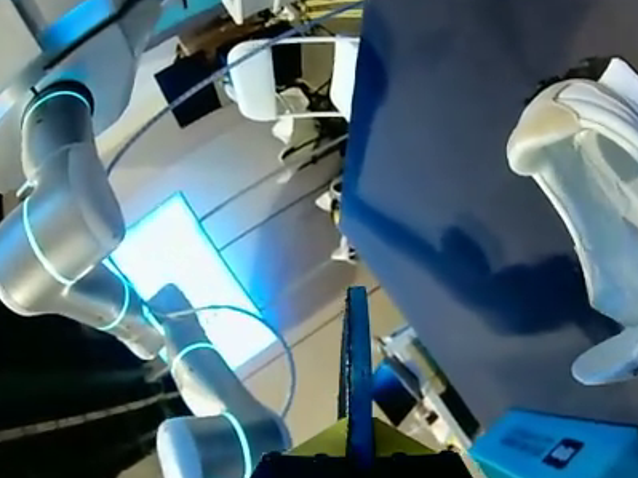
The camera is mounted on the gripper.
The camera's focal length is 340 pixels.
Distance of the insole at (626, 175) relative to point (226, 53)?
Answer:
about 98.9 inches
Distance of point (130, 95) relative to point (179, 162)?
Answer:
about 80.8 inches
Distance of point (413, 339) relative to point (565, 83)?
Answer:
about 64.9 inches
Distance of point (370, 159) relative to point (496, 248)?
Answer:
about 11.4 inches
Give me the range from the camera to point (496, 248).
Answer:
about 15.7 inches
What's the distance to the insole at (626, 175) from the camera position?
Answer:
about 6.1 inches
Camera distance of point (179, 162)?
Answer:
about 94.3 inches
